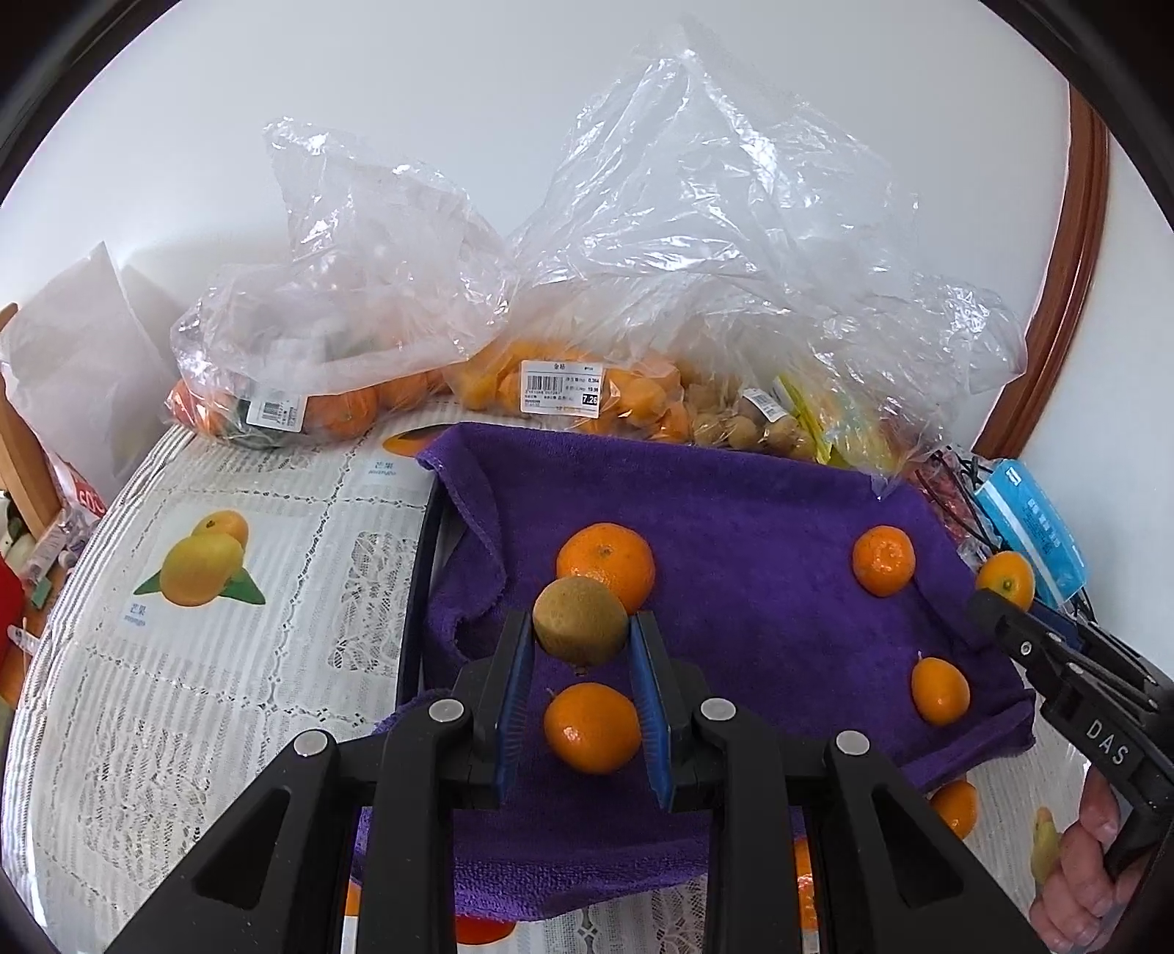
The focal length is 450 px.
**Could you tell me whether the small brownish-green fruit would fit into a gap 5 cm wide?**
Yep.

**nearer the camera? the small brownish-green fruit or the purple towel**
The small brownish-green fruit.

